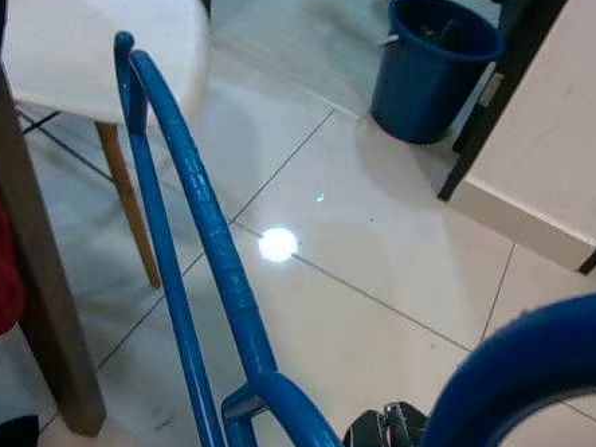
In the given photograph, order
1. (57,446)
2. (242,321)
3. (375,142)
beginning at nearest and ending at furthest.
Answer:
1. (242,321)
2. (57,446)
3. (375,142)

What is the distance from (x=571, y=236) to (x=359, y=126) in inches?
20.19

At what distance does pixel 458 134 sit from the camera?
1321 millimetres

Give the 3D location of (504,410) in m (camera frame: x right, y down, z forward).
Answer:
(0.025, 0.023, 0.064)

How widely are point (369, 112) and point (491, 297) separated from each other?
542mm

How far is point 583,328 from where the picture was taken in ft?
0.192

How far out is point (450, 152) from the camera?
3.955 feet

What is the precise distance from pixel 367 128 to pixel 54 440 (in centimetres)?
83.7

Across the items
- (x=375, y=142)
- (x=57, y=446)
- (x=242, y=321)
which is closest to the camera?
(x=242, y=321)

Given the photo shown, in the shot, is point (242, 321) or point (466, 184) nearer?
point (242, 321)

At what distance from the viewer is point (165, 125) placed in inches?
5.33

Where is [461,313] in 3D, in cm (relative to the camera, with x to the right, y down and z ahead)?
(30.5, 16.8, 98.9)

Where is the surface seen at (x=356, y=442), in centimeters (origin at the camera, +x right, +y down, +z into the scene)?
(0.9, 3.5, 8.6)

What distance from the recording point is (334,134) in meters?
1.195

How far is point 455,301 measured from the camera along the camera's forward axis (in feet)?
3.290

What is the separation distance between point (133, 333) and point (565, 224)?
0.901 metres

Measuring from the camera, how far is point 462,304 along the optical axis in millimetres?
1000

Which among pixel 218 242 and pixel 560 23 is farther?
pixel 560 23

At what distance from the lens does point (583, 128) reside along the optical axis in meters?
1.007

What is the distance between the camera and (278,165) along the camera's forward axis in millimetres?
1142

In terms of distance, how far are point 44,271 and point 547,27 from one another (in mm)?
871

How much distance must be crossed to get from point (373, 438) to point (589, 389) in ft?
0.123

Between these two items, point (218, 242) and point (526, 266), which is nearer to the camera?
point (218, 242)
